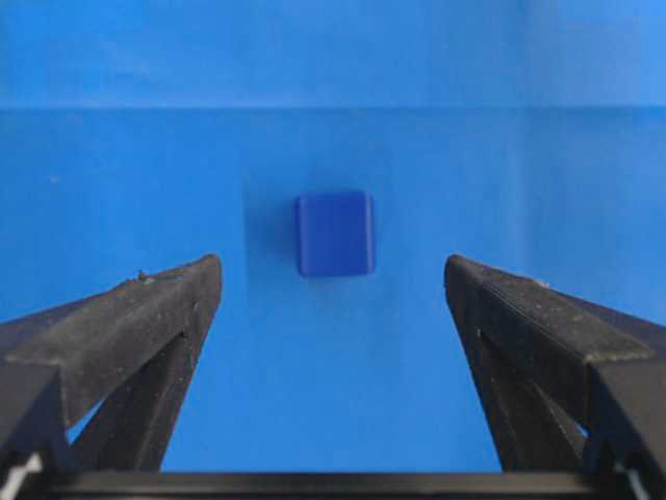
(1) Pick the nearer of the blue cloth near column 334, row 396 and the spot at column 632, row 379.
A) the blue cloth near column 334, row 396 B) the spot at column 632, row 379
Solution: B
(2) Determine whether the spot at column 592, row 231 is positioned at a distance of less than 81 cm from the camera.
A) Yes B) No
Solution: A
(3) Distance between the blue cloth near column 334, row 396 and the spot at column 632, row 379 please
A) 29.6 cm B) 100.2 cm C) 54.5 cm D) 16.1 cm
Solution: A
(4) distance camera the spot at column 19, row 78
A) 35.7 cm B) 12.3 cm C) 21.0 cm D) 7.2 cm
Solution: A
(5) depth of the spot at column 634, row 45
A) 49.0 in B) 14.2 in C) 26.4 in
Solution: B
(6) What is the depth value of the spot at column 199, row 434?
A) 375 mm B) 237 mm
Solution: A
